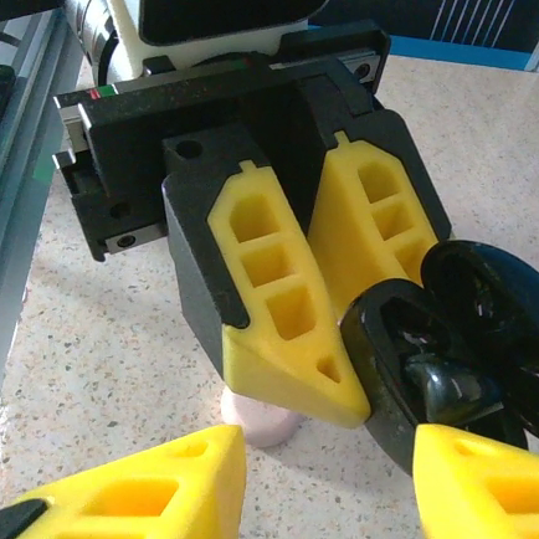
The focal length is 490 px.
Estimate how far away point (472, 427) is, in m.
0.10
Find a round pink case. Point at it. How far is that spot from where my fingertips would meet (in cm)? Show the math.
Where the fingertips would meet: at (329, 449), depth ≈ 9.3 cm
Round pink case: at (258, 419), depth ≈ 28.1 cm
Ahead = object depth - fingertip depth = 28.1 - 9.3 = 18.8 cm
Right of the fingertips ≈ -3.8 cm
Down from the fingertips ≈ 5.3 cm
Total distance = sqrt(ahead^2 + right^2 + down^2) = sqrt(18.8^2 + (-3.8)^2 + 5.3^2) = 19.9 cm
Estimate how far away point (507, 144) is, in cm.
58.2
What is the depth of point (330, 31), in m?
0.14
